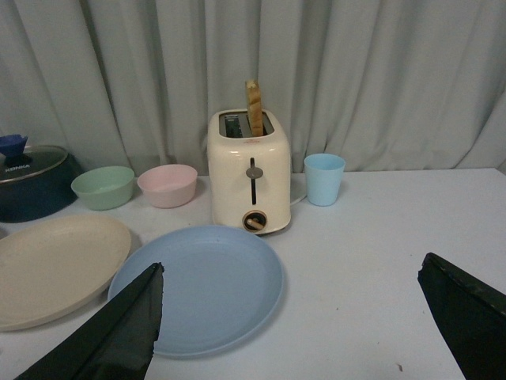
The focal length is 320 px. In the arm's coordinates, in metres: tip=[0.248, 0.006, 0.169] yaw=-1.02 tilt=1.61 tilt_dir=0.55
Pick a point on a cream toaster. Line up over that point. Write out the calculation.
Cream toaster: at (250, 168)
Spot straight below the gripper: below the picture
Offset right in the picture ≈ -0.017 m
Offset up in the picture ≈ 0.340 m
Picture right, in the arm's axes = (cos(yaw), sin(yaw)) = (cos(-1.02), sin(-1.02)) = (0.523, -0.852)
Picture up, in the arm's axes = (-sin(yaw), cos(yaw)) = (0.852, 0.523)
Move = offset right × picture right + offset up × picture up = -0.017 × (0.523, -0.852) + 0.340 × (0.852, 0.523) = (0.281, 0.192) m
New position = tip + move = (0.248, 0.006) + (0.281, 0.192) = (0.529, 0.198) m
Length of the move = √(0.281² + 0.192²) = 0.340 m
Lined up before the move (within 0.02 m)? 0.340 ≥ 0.02, so no
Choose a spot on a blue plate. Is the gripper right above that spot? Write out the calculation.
Blue plate: at (224, 273)
Spot straight below the gripper: below the picture
Offset right in the picture ≈ -0.058 m
Offset up in the picture ≈ 0.274 m
Picture right, in the arm's axes = (cos(yaw), sin(yaw)) = (cos(-1.02), sin(-1.02)) = (0.523, -0.852)
Picture up, in the arm's axes = (-sin(yaw), cos(yaw)) = (0.852, 0.523)
Move = offset right × picture right + offset up × picture up = -0.058 × (0.523, -0.852) + 0.274 × (0.852, 0.523) = (0.203, 0.193) m
New position = tip + move = (0.248, 0.006) + (0.203, 0.193) = (0.451, 0.199) m
Length of the move = √(0.203² + 0.193²) = 0.280 m
Lined up (within 0.02 m)? 0.280 ≥ 0.02, so no
